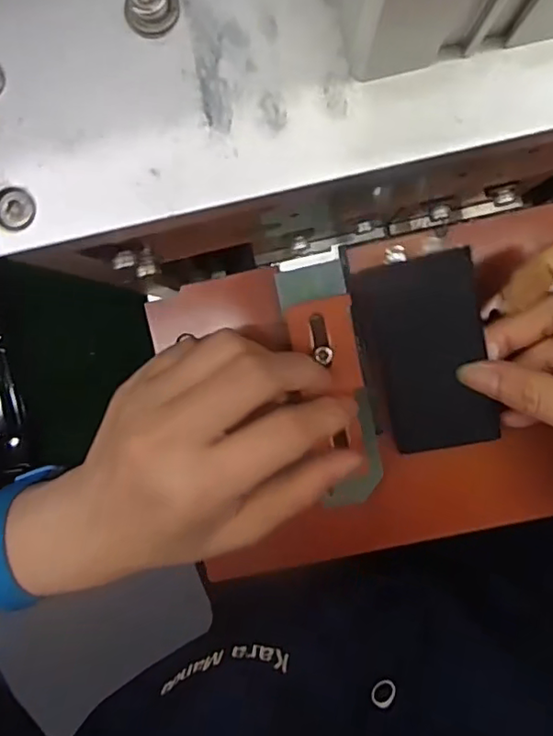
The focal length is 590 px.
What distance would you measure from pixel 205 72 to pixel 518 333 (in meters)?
0.171

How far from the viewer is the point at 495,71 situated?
13.0cm

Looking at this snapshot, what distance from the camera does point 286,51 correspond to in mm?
131

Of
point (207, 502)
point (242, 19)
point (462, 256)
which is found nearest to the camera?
point (242, 19)

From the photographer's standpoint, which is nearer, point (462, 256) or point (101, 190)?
point (101, 190)

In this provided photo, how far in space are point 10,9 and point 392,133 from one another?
0.090 metres

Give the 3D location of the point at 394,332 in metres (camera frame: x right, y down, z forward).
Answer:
(0.051, -0.015, 0.254)

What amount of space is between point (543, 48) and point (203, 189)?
0.265 ft

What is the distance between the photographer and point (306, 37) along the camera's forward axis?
130 mm

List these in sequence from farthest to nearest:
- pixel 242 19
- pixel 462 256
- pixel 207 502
pixel 462 256, pixel 207 502, pixel 242 19

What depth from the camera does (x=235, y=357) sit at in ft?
0.696

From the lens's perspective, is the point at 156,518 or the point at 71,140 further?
the point at 156,518

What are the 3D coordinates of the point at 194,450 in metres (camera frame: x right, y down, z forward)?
(-0.029, 0.029, 0.205)

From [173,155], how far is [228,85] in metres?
0.020

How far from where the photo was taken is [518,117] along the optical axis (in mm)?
131

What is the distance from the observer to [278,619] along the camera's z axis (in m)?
0.275

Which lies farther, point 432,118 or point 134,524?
point 134,524

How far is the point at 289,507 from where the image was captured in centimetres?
23.4

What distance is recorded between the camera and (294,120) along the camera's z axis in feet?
0.433

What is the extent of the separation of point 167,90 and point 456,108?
0.065 meters

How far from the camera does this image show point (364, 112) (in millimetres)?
132

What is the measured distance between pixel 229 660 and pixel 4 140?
23.3cm

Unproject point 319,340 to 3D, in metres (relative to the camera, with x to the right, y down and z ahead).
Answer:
(0.019, -0.012, 0.257)
